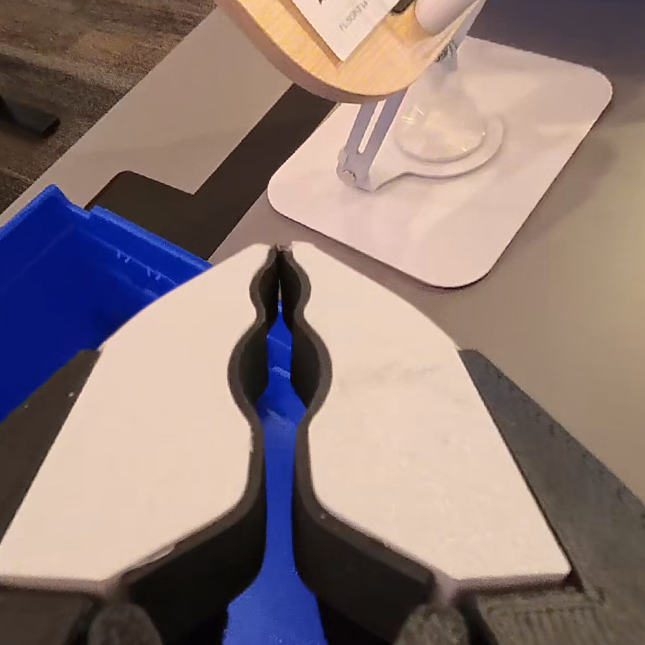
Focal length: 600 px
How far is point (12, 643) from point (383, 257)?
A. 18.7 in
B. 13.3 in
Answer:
B
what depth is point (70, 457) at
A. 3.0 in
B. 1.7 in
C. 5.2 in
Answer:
A
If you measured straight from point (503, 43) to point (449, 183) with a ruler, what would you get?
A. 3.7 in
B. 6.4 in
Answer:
B
